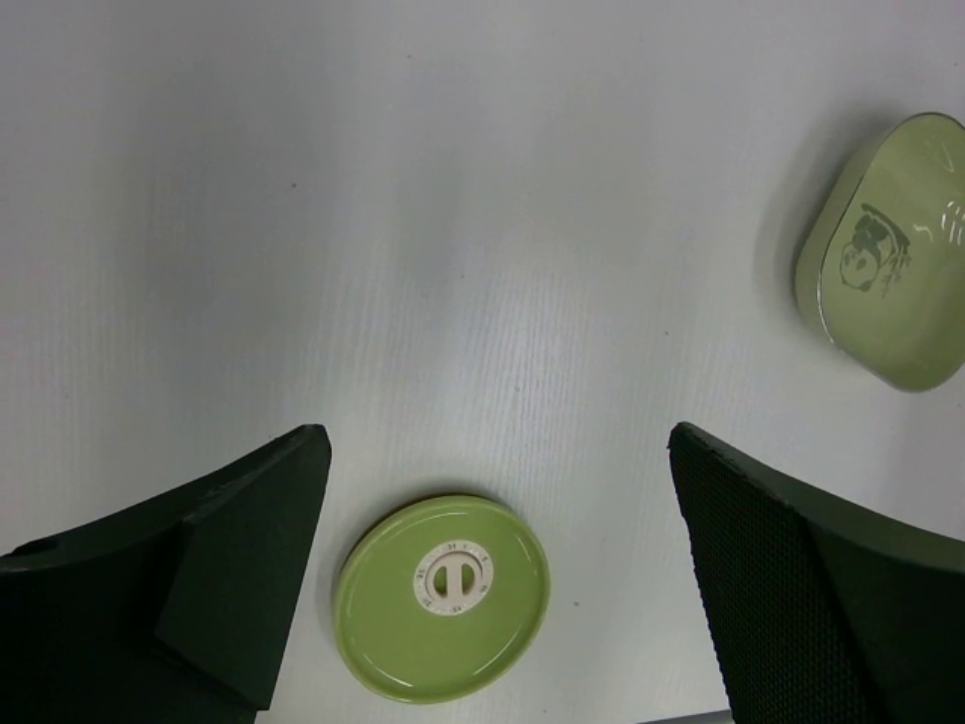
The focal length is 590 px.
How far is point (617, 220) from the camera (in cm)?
30.5
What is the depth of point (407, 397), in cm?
28.8
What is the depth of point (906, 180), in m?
0.350
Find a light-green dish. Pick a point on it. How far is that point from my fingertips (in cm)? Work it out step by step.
Where the fingertips would meet: pixel (493, 439), depth ~ 14.9 cm
Light-green dish: pixel (424, 641), depth ~ 30.9 cm
Ahead = object depth - fingertip depth = 30.9 - 14.9 = 16.0 cm
Right of the fingertips ~ -3.6 cm
Down from the fingertips ~ 12.8 cm
Straight-line distance = sqrt(ahead**2 + right**2 + down**2) = sqrt(16.0**2 + (-3.6)**2 + 12.8**2) = 20.8 cm
